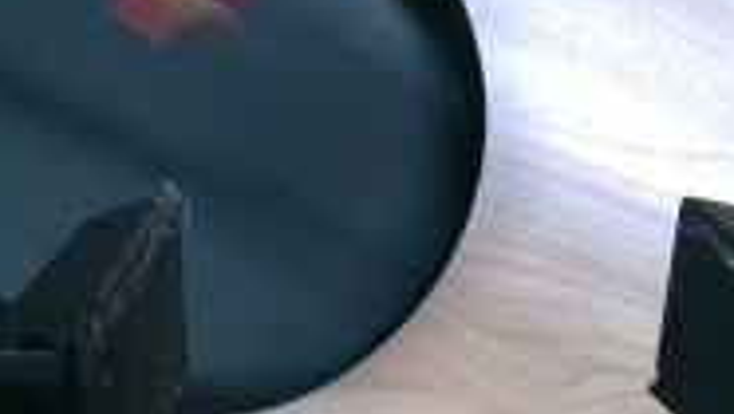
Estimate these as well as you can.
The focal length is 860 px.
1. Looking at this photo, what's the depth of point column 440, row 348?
23.8 cm
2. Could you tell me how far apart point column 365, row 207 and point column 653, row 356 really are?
9.0 cm
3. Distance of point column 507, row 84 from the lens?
24.6 cm
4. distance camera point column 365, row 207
23.9 cm
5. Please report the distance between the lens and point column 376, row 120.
24.2 cm
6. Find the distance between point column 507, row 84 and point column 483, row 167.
2.5 cm
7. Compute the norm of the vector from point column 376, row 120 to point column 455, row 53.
2.9 cm
